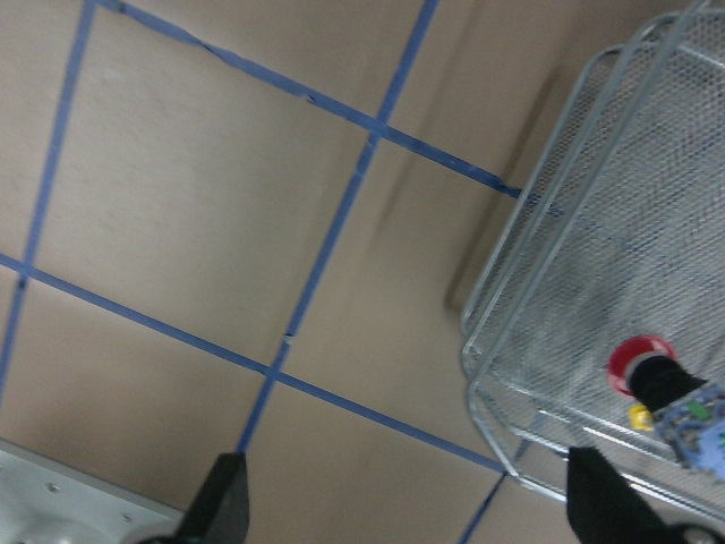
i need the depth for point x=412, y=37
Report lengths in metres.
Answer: ~0.393 metres.
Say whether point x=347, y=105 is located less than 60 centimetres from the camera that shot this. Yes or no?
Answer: Yes.
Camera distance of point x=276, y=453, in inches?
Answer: ~20.2 inches.
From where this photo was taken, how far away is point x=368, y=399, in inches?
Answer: ~19.3 inches.
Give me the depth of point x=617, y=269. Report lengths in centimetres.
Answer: ~41.9 centimetres.
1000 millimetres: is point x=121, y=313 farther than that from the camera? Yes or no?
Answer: No.
